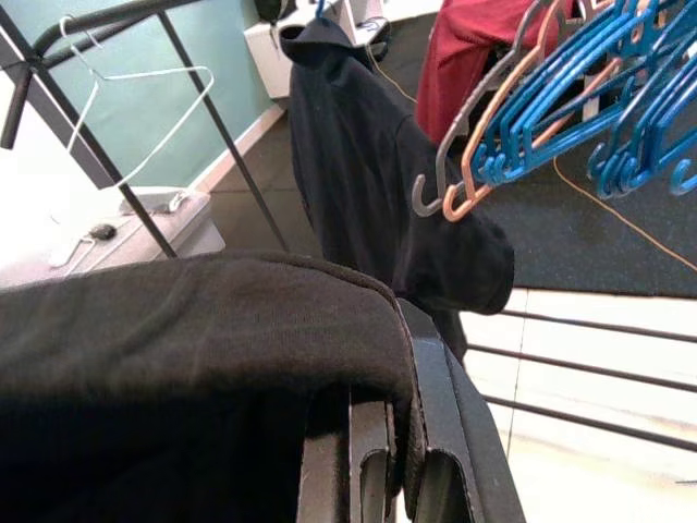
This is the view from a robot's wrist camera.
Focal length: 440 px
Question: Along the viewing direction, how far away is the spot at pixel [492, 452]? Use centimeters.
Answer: 6.7 cm

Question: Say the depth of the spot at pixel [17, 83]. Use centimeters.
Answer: 67.9 cm

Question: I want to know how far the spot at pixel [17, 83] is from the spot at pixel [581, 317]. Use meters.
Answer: 1.214 m

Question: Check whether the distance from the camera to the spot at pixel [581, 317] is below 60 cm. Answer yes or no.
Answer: No

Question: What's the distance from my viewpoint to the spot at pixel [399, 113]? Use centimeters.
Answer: 40.3 cm

